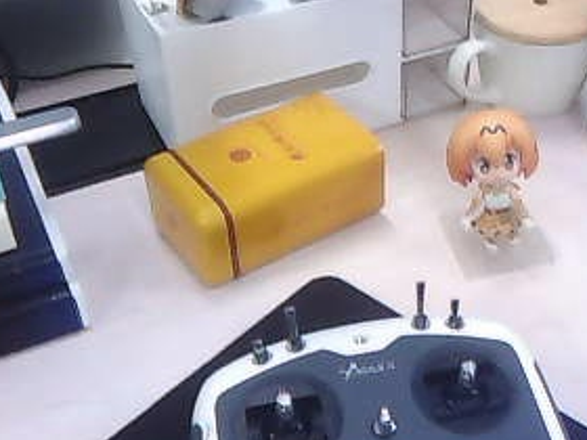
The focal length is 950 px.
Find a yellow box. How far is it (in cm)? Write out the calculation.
Location: (269, 183)
Endpoints: (159, 231), (378, 142)
Size in pixels = sqrt((378 - 159)**2 + (231 - 142)**2) = 236 px
Actual size ~ 15.3 cm
Depth = focal length * actual size / size in pixels = 950 * 15.3 / 236 = 61.6 cm
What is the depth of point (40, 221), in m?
0.574
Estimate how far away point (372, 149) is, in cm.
61.5
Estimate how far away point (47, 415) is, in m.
0.522
